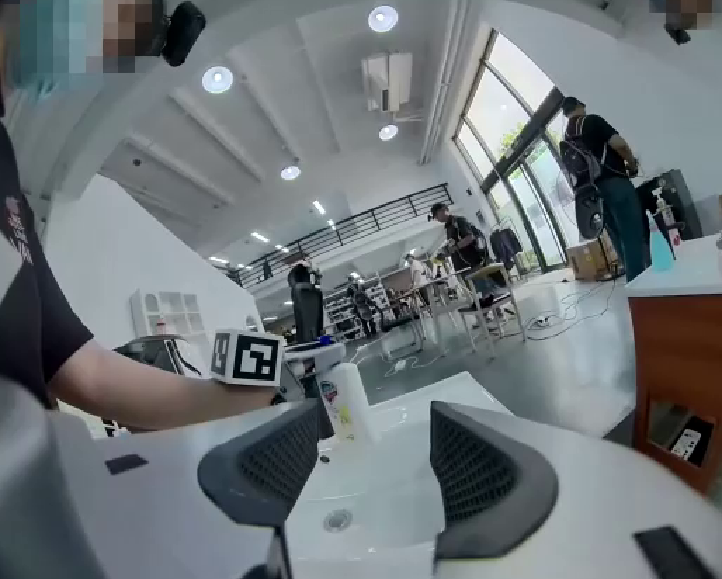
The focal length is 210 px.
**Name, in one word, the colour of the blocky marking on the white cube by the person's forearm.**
Black

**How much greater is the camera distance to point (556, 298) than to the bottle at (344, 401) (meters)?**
1.7 m.

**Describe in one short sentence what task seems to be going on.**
Someone seems to be handling a white bottle at a sink using a gripper.

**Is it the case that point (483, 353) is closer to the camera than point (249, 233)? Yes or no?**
Yes.

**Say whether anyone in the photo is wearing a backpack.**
Yes, someone is.

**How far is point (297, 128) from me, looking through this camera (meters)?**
5.2 m.

